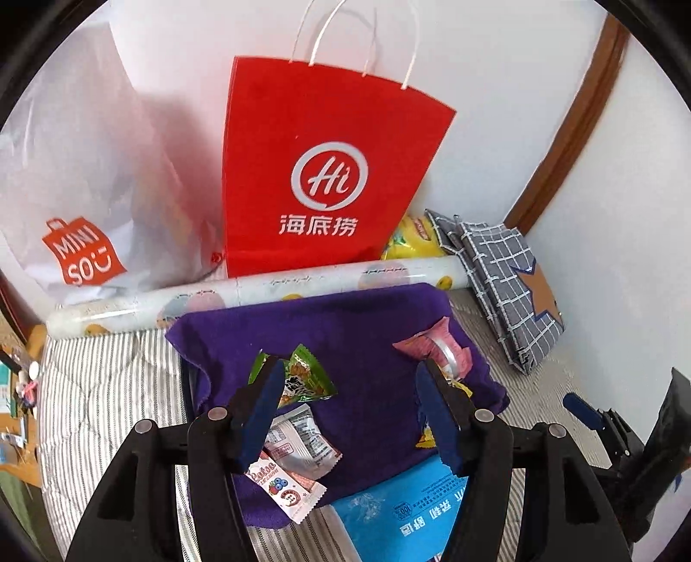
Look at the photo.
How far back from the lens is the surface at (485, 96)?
approx. 31.9 cm
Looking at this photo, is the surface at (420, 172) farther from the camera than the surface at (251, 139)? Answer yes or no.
yes
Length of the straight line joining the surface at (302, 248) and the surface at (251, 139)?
approx. 15.8 cm
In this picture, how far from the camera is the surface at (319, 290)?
approx. 31.1 cm
